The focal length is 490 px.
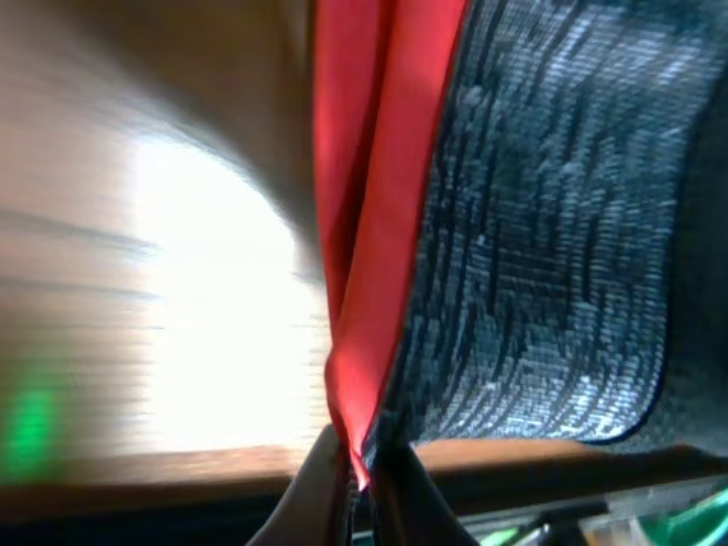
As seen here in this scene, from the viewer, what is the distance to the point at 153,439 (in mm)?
149

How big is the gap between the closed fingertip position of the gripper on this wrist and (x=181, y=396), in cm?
6.4

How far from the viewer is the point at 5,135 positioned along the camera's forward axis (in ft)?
0.245

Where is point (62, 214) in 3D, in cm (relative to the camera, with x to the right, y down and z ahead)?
(-5.4, -1.0, 8.7)

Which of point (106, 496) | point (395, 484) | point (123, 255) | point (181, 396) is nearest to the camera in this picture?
point (395, 484)

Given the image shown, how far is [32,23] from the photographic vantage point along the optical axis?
65 millimetres

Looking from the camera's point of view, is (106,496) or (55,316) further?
(106,496)

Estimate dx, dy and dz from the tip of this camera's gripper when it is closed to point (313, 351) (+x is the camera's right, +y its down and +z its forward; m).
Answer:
(-0.012, -0.013, 0.039)

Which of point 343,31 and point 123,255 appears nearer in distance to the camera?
point 343,31

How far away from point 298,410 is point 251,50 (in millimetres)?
113

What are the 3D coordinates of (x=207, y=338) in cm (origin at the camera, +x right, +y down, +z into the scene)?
(-3.9, 1.6, 12.1)

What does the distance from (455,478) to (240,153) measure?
0.194 m

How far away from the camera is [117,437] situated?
144 mm

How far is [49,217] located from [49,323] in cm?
3.0

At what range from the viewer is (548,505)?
23.9 centimetres

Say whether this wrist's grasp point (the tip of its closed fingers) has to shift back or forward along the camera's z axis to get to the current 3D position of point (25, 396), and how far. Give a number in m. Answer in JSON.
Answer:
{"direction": "forward", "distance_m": 0.025}

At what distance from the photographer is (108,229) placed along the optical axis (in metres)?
0.091

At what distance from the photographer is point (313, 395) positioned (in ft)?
0.496

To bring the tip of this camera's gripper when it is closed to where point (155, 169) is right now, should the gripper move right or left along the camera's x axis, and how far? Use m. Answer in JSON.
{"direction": "left", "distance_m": 0.035}

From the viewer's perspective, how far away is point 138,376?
4.93 inches

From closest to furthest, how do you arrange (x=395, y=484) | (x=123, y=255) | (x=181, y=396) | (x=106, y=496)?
(x=395, y=484) < (x=123, y=255) < (x=181, y=396) < (x=106, y=496)

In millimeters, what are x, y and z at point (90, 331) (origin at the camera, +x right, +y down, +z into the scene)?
(-62, 13, 110)

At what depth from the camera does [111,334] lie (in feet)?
0.367

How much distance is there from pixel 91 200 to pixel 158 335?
4.1 centimetres

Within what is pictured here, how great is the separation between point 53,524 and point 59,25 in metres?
0.176

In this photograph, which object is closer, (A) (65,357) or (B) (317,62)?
(B) (317,62)
